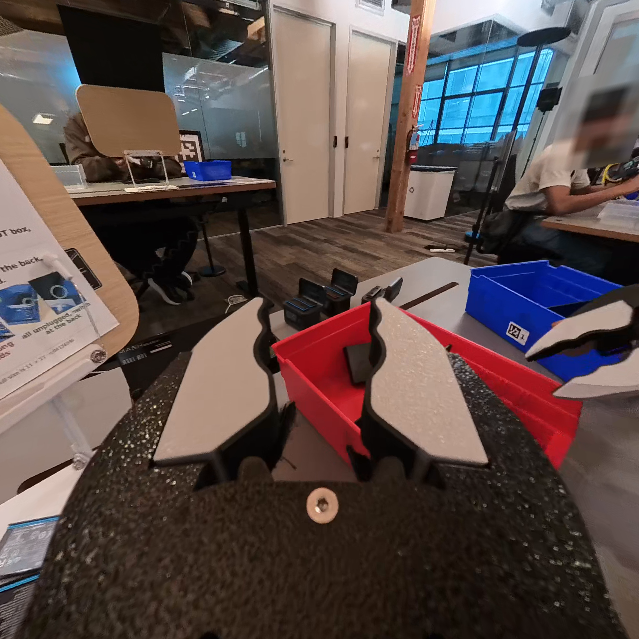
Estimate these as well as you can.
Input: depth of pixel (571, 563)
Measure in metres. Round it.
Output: 0.05
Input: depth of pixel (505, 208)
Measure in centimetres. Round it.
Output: 180
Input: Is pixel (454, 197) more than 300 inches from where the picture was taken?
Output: No.
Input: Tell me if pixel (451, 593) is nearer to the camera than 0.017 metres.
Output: No.
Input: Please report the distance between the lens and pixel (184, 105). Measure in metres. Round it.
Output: 2.93
